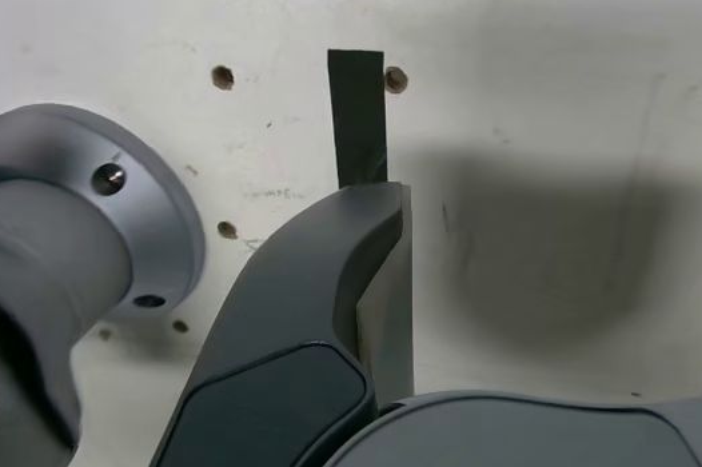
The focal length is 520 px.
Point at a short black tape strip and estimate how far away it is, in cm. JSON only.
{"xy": [357, 72], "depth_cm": 18.6}
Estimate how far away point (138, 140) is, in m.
0.21
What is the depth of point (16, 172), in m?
0.20
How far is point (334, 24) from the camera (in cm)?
17.8
